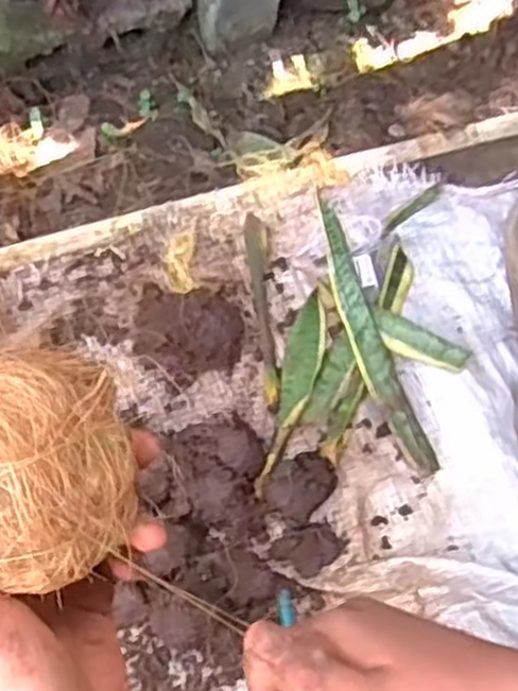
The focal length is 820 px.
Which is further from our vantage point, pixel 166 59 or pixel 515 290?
pixel 166 59

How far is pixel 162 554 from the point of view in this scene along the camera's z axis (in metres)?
0.612

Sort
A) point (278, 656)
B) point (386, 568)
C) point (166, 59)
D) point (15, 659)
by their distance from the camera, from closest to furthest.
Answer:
point (15, 659) < point (278, 656) < point (386, 568) < point (166, 59)

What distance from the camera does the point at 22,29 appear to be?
794 millimetres

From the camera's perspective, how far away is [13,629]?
0.262m

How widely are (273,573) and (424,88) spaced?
0.518 m

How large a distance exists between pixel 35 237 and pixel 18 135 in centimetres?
10.9

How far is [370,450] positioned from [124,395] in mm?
226

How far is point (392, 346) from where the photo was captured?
76.5cm

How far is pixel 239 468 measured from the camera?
0.676 metres

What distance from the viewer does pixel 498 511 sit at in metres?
0.715

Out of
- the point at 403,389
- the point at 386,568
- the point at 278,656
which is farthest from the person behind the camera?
the point at 403,389

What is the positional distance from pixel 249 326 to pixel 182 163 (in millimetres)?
185

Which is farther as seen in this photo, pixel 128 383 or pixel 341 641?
pixel 128 383

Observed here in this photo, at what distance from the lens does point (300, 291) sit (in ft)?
2.615

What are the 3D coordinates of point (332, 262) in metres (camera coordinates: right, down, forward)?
(0.064, -0.071, 0.774)

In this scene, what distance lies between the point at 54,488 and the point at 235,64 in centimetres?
70.8

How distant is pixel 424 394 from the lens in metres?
0.759

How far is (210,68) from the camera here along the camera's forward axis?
2.851ft

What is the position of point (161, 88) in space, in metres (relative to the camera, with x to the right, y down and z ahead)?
(-0.101, -0.253, 0.858)

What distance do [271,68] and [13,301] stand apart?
14.41 inches

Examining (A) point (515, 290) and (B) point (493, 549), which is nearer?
(B) point (493, 549)

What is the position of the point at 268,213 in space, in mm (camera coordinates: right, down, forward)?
(6, -123, 821)
